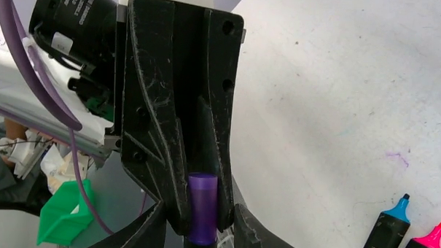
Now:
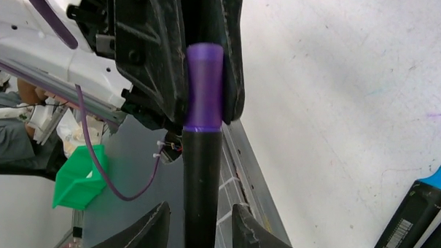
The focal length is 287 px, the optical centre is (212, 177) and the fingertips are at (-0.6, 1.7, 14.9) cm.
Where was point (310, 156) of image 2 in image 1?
[290, 191]
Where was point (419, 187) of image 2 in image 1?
[384, 219]
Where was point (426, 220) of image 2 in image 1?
[392, 247]
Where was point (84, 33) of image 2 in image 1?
[82, 101]
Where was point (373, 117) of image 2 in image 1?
[342, 156]
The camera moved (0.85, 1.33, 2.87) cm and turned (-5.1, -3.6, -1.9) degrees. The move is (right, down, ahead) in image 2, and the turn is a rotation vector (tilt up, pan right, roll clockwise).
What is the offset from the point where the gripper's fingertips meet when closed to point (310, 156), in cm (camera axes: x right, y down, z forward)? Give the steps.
Same point in image 1: (290, 191)
Lens distortion: small
Without the rotation = (290, 191) rotated by (5.1, 3.6, 1.9) degrees = (310, 168)
Shift in y = 168 - 156 = 12 px
Pixels from centre = 168 - 177 = -9 px
Depth = (focal length * move down - pixels from centre * move ahead) / shift = (287 * 1.33 - (-9) * 2.87) / 12 = (381.71 - (-25.83)) / 12 = 407.54 / 12 = 34.0 cm
Right of the camera ~ 11.8 cm
Down from the camera ~ -2.5 cm
Offset = (right, down, depth) - fingertips = (11.8, -2.5, 34.0) - (-0.6, 1.7, 14.9) = (12.4, -4.2, 19.1) cm
Between the fingers? no
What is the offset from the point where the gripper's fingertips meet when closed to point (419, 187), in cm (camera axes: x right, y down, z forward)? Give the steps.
Same point in image 1: (384, 219)
Lens distortion: small
Without the rotation = (384, 219) rotated by (5.1, 3.6, 1.9) degrees = (406, 200)
Shift in x = 406 - 419 = -13 px
Pixels from centre = 406 - 212 = 194 px
Depth = (focal length * move right - pixels from centre * move ahead) / shift = (287 * 0.85 - 194 * 2.87) / (-13) = (243.95 - 556.78) / (-13) = -312.83 / (-13) = 24.1 cm
Right of the camera ~ 17.7 cm
Down from the camera ~ 0.9 cm
Offset = (right, down, depth) - fingertips = (17.7, 0.9, 24.1) - (-0.6, 1.7, 14.9) = (18.3, -0.8, 9.2) cm
Between the fingers? no
